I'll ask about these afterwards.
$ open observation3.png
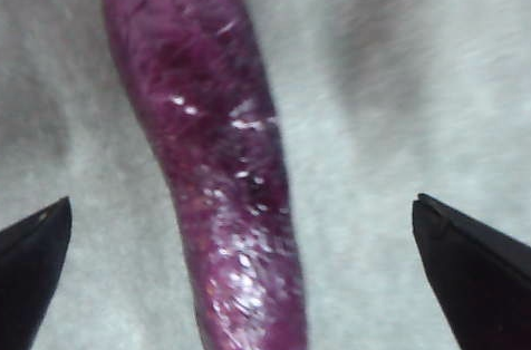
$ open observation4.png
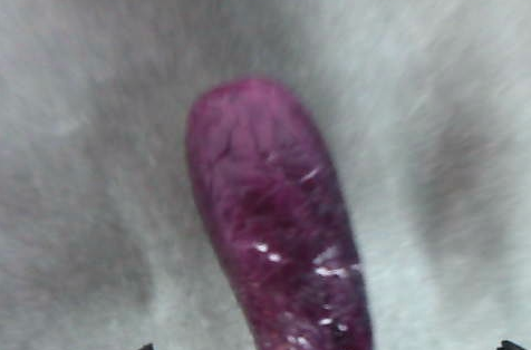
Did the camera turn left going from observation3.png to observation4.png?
yes

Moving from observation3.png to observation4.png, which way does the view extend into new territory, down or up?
up

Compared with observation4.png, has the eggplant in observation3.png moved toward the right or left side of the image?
left

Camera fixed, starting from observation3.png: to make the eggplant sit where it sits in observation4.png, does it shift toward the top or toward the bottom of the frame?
toward the bottom

